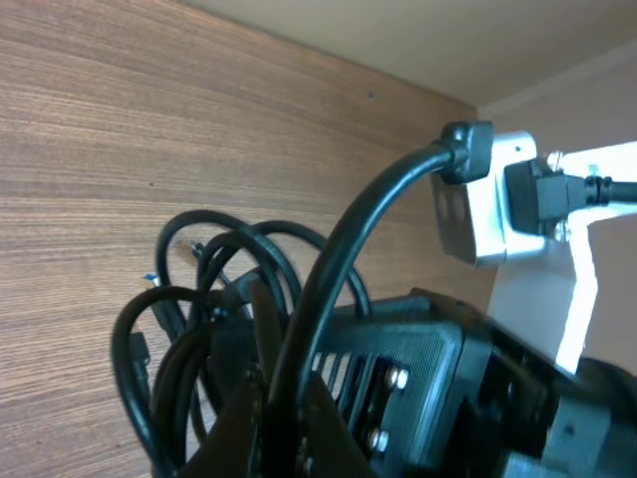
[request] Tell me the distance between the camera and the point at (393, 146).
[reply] roughly 68.4 centimeters
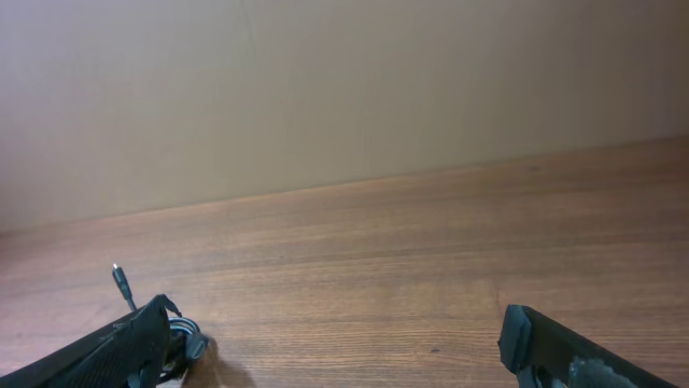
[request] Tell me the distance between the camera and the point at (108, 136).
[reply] roughly 67.2 centimeters
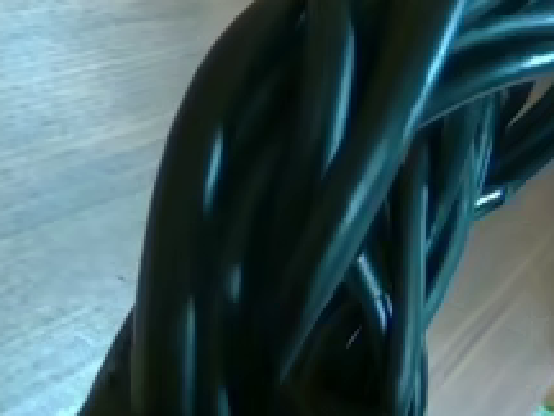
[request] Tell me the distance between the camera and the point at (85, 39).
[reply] roughly 31.3 centimeters
